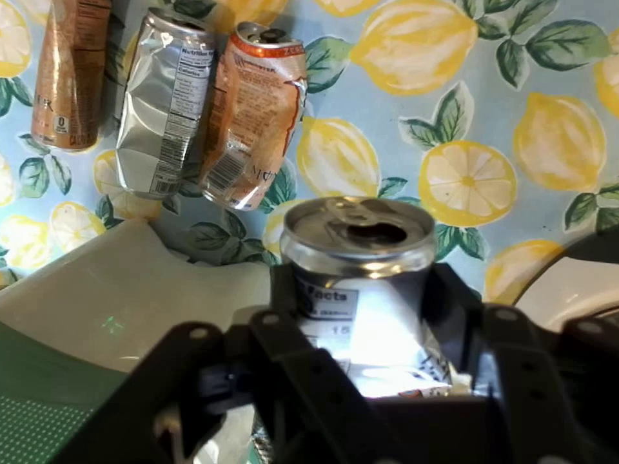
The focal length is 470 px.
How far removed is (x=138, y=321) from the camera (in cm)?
35.9

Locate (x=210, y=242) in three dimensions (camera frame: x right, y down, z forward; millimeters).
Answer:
(-104, 11, 490)

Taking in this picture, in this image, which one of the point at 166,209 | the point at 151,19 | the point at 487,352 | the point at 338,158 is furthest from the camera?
the point at 166,209

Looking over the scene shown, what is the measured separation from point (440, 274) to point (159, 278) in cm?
32.7

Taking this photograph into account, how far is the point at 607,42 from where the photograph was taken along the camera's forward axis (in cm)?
34.6

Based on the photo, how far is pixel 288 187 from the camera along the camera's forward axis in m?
0.45

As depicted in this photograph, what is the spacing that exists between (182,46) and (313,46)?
0.10 meters

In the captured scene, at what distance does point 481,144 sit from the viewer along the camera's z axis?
0.39m

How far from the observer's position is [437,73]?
1.236 ft

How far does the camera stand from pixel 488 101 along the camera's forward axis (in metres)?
0.38

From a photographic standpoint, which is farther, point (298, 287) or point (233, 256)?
point (233, 256)

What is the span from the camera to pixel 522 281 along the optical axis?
0.44 m

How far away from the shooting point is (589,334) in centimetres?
11.8

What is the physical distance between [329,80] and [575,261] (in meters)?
0.25

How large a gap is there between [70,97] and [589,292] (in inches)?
17.81

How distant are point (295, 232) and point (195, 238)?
0.34 m

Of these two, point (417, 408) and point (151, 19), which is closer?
point (417, 408)

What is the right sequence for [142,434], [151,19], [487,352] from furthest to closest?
[151,19], [487,352], [142,434]

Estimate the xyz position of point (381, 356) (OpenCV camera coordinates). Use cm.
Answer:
(2.6, 4.5, 17.2)

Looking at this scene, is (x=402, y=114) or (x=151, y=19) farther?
(x=402, y=114)

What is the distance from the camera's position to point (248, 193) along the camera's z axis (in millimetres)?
400

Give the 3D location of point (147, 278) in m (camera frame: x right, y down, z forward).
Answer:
(-0.145, 0.042, 0.416)

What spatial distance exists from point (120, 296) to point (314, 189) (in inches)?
7.68
